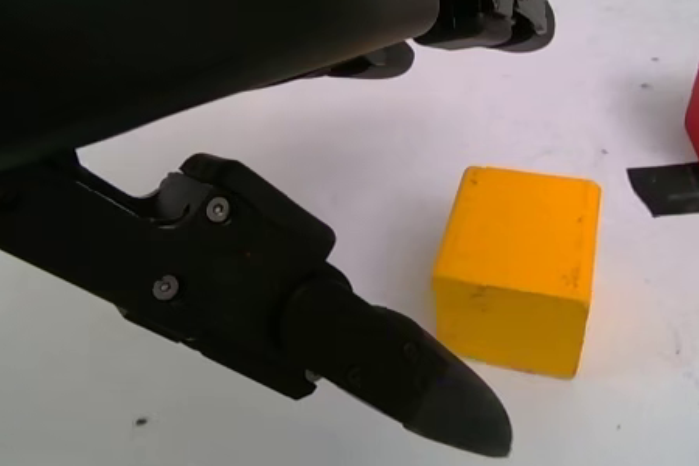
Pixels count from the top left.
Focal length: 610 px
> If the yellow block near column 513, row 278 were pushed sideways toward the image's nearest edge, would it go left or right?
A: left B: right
B
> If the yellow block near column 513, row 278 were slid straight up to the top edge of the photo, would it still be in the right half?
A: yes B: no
A
